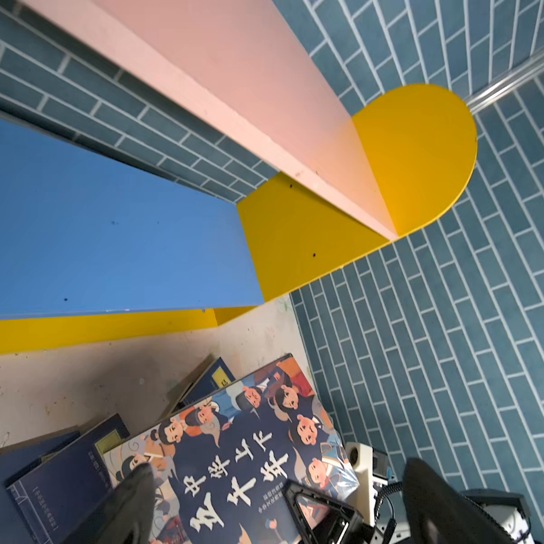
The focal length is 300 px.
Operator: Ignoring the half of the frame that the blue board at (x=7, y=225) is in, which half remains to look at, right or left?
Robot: right
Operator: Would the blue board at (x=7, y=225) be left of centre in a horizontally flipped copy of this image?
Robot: no
